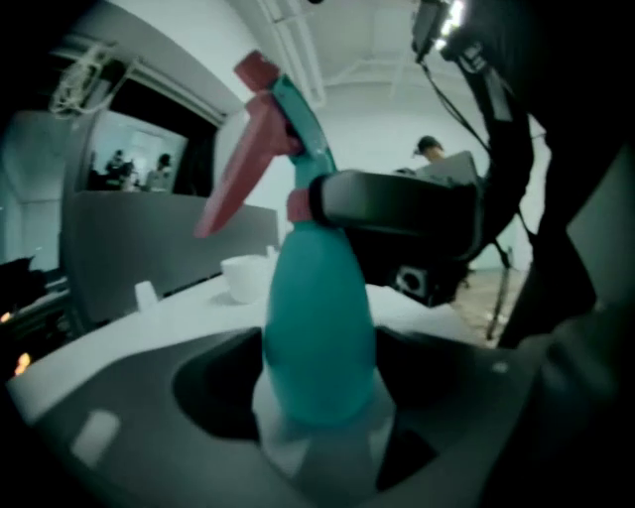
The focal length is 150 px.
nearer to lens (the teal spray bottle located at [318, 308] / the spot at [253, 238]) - the teal spray bottle located at [318, 308]
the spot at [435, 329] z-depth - 14.9 cm
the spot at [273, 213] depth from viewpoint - 76.0 cm
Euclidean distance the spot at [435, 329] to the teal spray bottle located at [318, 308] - 18.5 cm
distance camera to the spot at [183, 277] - 29.9 cm
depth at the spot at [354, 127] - 176.8 cm
